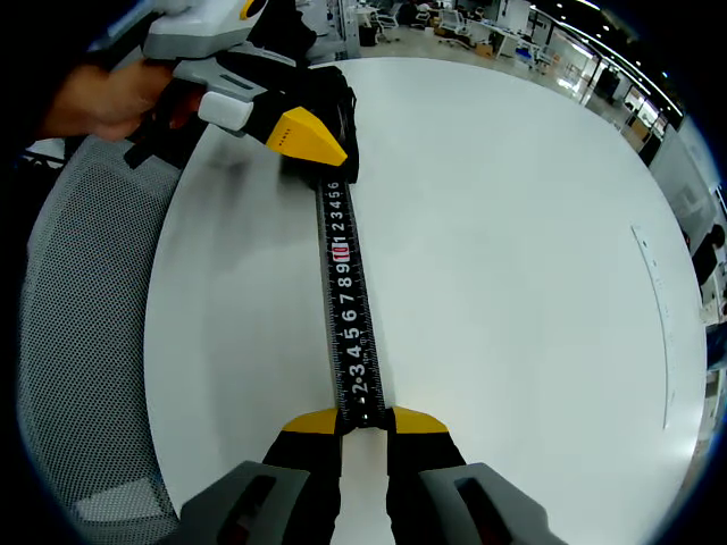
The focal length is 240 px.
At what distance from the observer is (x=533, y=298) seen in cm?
14.0

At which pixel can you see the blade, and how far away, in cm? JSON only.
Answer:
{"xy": [348, 308], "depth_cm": 12.4}

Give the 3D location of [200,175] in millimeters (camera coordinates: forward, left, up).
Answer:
(197, 185, 126)

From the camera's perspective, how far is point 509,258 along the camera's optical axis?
0.489ft

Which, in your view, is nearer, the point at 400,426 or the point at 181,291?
the point at 400,426

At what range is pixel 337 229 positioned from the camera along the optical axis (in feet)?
0.463

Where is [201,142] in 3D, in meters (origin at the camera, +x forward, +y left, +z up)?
(0.226, 0.229, 0.203)

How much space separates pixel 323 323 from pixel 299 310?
0.017 meters

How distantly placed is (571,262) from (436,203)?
0.420 feet

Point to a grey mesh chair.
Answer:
[78, 341]

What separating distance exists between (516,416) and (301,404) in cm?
13.5

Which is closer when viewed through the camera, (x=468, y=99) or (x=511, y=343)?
(x=511, y=343)

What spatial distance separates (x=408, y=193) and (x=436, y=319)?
95 mm

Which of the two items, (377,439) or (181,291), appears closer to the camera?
(377,439)

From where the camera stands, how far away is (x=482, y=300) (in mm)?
141

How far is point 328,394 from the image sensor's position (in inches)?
5.05

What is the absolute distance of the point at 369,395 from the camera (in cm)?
10.7

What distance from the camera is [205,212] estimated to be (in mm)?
177

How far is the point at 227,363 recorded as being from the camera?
13.5cm
